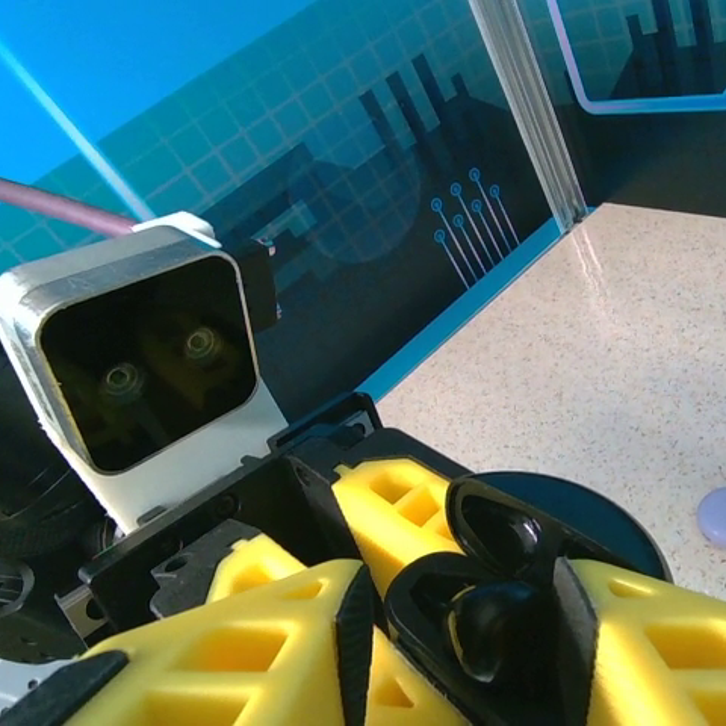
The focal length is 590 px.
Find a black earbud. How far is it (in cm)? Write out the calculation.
Location: (499, 623)
Edges: (499, 581), (499, 685)
Span in pixels = 685 - 581 = 104 px
Actual span ≈ 1.4 cm
Distance = focal length * actual span / span in pixels = 590 * 1.4 / 104 = 7.9 cm
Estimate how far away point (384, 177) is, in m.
0.765
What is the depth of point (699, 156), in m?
0.703
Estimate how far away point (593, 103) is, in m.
0.775
